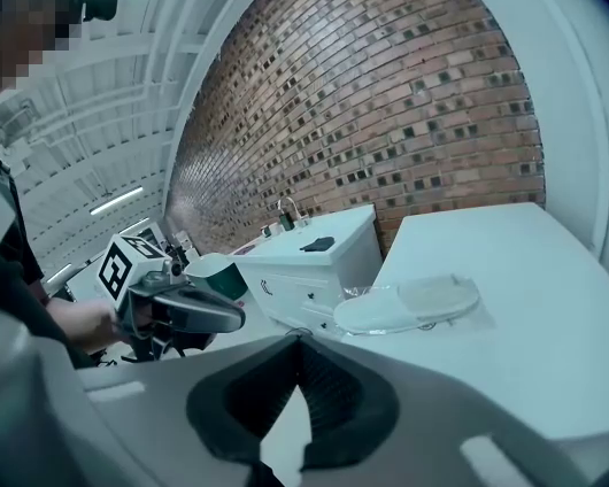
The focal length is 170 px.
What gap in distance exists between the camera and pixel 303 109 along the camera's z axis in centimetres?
85.5

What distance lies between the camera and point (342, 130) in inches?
31.55

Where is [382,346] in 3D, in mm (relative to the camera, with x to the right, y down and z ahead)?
(137, 180, 263)

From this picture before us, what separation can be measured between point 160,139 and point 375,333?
11.496ft

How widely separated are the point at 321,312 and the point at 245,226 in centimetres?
136.0

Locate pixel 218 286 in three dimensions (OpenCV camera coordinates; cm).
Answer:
(-116.3, 58.1, 217.5)

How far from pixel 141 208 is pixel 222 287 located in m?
3.564

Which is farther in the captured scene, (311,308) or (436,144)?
(311,308)

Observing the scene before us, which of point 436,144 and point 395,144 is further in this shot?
point 395,144

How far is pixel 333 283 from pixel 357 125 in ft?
2.474

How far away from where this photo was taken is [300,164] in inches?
41.86

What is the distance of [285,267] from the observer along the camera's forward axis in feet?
2.786

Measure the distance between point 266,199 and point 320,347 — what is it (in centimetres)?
144.7

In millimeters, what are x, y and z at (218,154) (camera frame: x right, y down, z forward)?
(-844, -891, 1525)

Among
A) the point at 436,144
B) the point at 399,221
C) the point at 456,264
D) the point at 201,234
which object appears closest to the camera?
the point at 456,264

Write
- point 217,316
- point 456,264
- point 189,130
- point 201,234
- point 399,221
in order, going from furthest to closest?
1. point 201,234
2. point 189,130
3. point 399,221
4. point 456,264
5. point 217,316

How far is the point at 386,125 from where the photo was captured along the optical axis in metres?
0.671

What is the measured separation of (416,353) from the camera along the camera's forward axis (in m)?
0.222

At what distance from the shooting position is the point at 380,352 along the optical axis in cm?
25.3

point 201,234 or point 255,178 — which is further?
point 201,234

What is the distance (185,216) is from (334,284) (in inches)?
151.55

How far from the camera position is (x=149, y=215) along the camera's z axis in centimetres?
357.3

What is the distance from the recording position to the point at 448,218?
57.5 cm
